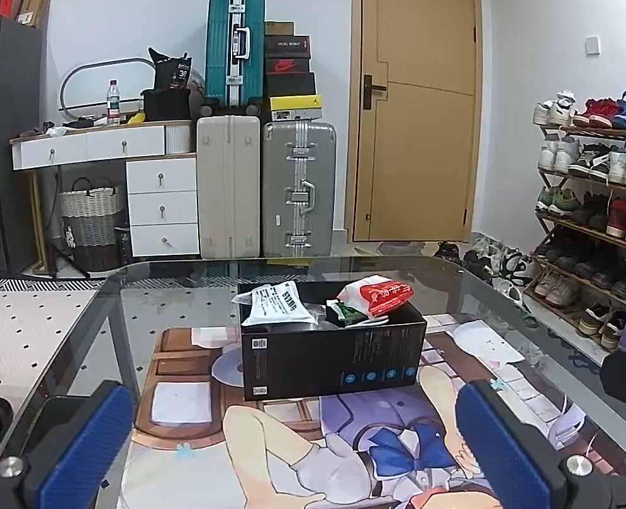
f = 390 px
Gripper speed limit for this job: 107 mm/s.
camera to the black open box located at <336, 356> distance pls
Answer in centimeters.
35
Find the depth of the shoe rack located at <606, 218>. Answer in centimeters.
126
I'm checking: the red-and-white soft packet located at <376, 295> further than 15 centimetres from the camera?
yep
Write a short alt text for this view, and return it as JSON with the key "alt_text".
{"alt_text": "Open black box of soft packets on a glass table between two blue gripper pads, with suitcases and a shoe rack behind"}
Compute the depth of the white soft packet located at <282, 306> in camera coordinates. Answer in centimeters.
36
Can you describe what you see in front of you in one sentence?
An open black box holding a few soft packets sits on a glass table with a cartoon picture on it, in a room with suitcases, a white desk, a wooden door and a rack of shoes.
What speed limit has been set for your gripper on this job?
The gripper speed limit for this job is 107 mm/s.
